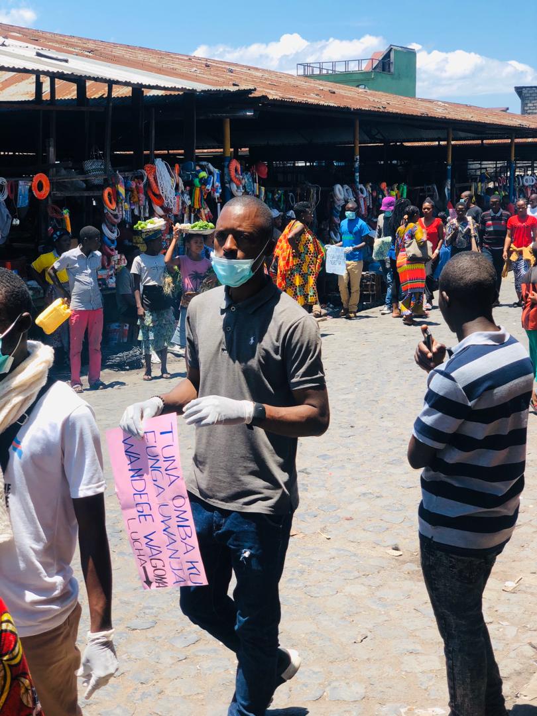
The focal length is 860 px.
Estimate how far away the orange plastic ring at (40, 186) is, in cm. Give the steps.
Edges: (40, 172), (40, 200)
Real size: about 33.7 cm
Apparent size = 200 - 172 = 28 px
Depth = focal length * real size / apparent size = 860 * 33.7 / 28 = 1035.1 cm
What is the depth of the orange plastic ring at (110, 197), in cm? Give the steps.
Edges: (108, 186), (110, 211)
Real size: about 32.5 cm
Apparent size = sqrt((110 - 108)^2 + (211 - 186)^2) = 25 px
Depth = focal length * real size / apparent size = 860 * 32.5 / 25 = 1118.0 cm
